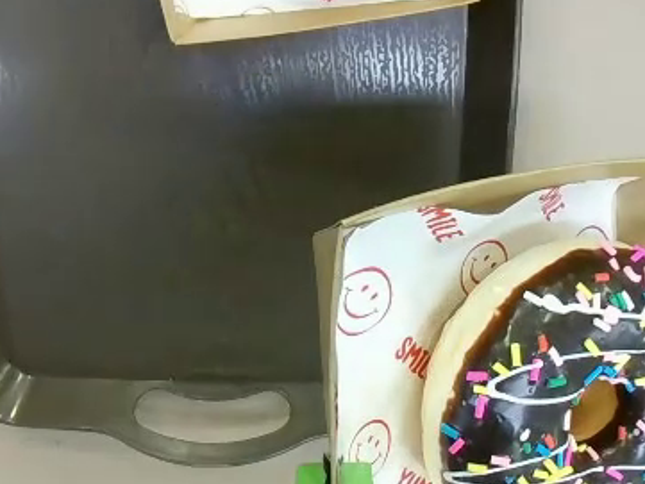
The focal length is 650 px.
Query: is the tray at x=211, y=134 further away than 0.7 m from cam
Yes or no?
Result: No
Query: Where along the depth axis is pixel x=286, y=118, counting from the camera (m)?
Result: It's 0.301 m away.
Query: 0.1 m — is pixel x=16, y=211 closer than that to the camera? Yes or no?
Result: No
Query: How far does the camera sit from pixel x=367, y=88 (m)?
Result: It's about 0.297 m away.
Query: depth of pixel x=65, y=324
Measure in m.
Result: Depth: 0.330 m.
